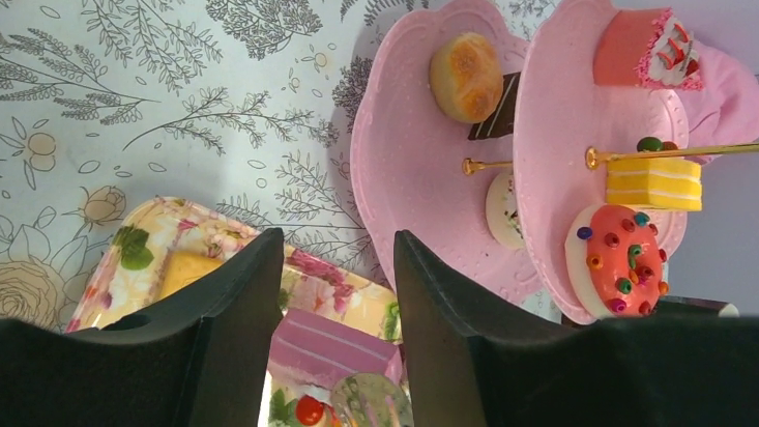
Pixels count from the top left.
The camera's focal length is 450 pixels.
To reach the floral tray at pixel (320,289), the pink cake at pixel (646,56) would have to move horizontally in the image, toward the left.
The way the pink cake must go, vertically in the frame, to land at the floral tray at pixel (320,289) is down.
